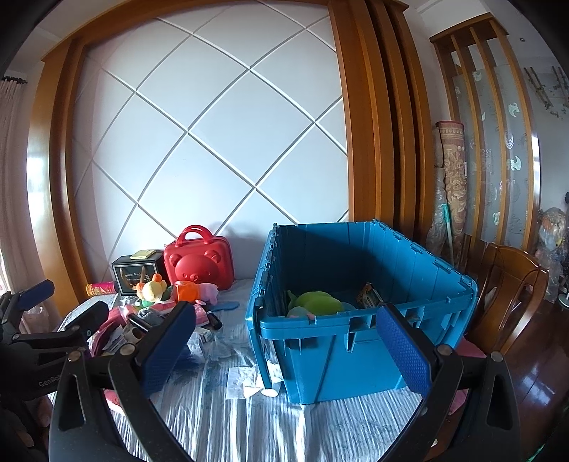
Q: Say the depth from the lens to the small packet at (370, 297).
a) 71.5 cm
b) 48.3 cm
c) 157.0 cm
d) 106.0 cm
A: a
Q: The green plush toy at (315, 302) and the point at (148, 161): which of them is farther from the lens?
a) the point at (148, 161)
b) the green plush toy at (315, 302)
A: a
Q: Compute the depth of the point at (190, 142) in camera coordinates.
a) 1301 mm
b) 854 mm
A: b
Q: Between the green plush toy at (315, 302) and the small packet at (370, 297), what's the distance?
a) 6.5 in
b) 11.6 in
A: b
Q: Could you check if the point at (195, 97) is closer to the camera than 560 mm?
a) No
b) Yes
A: a
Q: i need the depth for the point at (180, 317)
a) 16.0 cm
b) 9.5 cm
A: b
